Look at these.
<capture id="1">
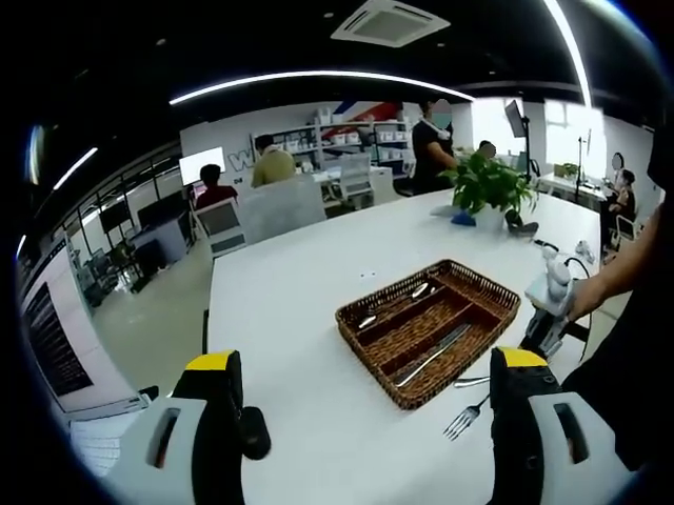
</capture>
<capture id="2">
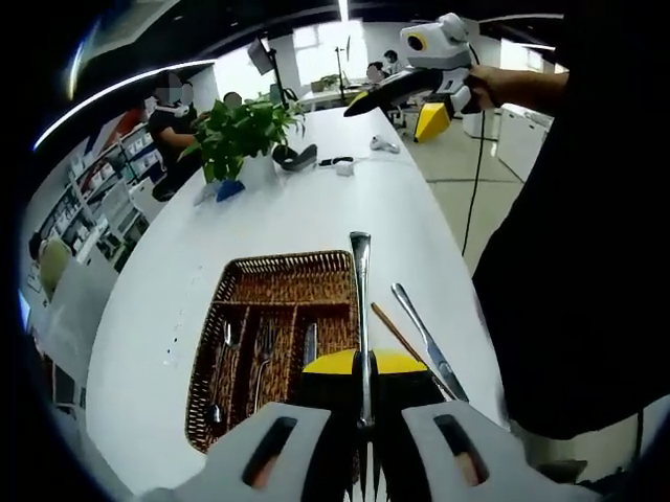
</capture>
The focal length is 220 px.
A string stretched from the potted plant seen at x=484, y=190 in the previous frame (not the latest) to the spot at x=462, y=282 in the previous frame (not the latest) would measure 40 cm.
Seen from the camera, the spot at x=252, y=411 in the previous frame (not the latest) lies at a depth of 28 cm.
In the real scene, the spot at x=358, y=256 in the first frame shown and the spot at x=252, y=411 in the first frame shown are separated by 58 cm, point to point.
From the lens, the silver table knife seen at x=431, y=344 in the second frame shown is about 29 cm away.
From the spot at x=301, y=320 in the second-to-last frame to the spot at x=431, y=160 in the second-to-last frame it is 144 cm.
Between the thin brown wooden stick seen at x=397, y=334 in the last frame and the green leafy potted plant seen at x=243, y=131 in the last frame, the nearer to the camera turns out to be the thin brown wooden stick.
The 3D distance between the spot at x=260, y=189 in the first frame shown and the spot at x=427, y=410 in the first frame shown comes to 113 cm.
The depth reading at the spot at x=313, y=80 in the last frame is 358 cm.
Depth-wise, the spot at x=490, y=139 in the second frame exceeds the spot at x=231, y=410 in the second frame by 238 cm.
